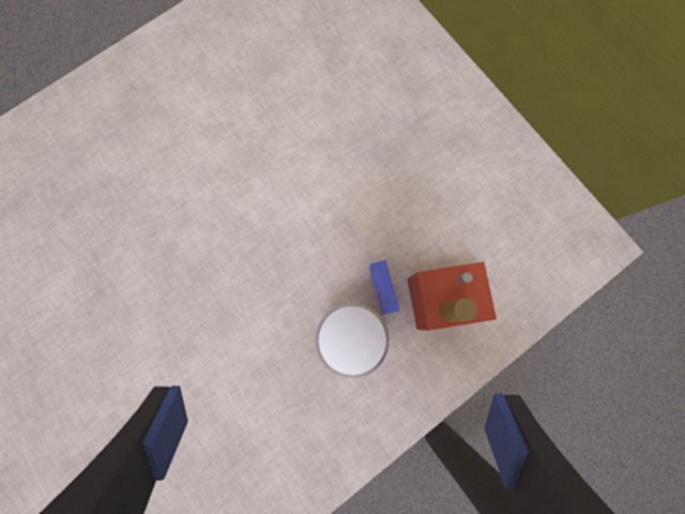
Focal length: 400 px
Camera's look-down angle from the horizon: 81°
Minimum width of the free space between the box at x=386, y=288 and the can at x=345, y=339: 0.4 inches
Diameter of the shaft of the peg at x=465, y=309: 0.9 inches
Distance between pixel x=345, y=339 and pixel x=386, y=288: 4.1 inches
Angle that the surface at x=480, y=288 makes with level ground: 0°
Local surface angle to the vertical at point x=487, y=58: 0°
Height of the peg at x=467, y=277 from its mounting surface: 0.8 inches
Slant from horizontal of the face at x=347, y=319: 0°
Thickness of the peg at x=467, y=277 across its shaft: 0.4 inches
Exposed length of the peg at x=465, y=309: 2.3 inches
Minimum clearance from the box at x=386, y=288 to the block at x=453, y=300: 0.9 inches
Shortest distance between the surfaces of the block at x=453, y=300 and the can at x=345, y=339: 1.9 inches
